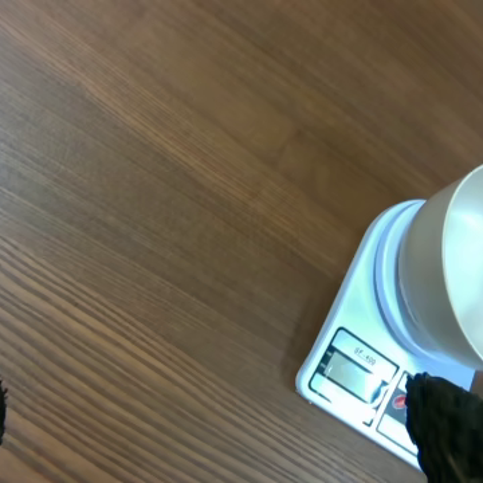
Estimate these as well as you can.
To bring the tool in line with the scale at (373, 349), nudge it right.
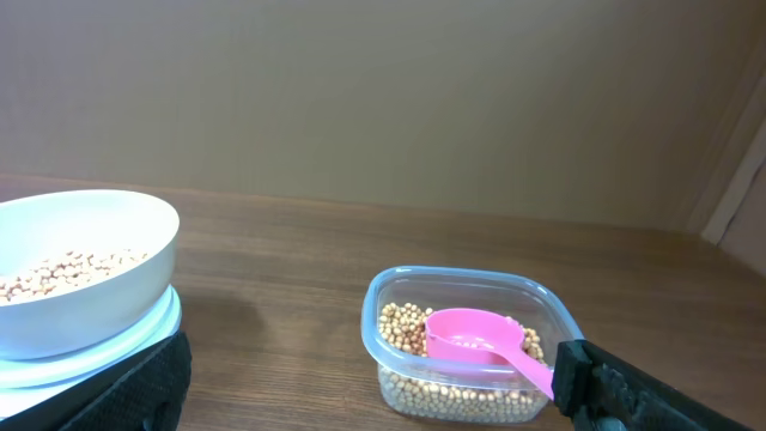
To bring the tool in line with the container at (432, 388), nudge it right.
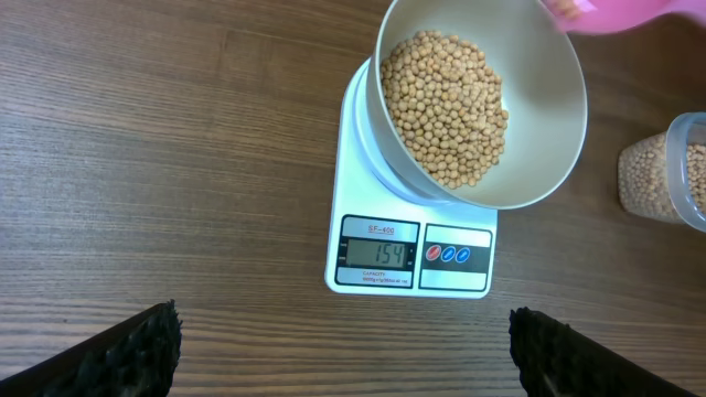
To bring the tool in line with the pink scoop at (611, 15), nudge it right.
